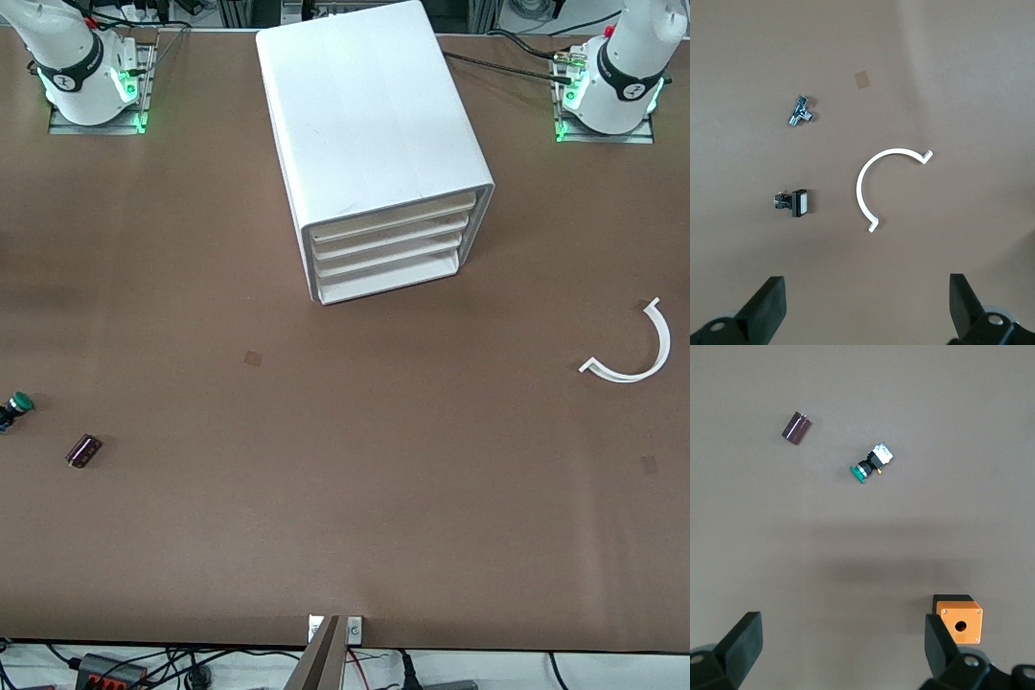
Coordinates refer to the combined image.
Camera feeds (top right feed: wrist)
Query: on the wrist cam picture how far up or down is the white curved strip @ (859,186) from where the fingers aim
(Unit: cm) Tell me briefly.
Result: 0.7 cm up.
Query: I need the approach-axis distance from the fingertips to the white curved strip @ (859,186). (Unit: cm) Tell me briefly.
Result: 38.8 cm along the approach axis.
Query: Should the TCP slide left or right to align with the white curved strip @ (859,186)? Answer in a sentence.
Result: It's left for the white curved strip @ (859,186).
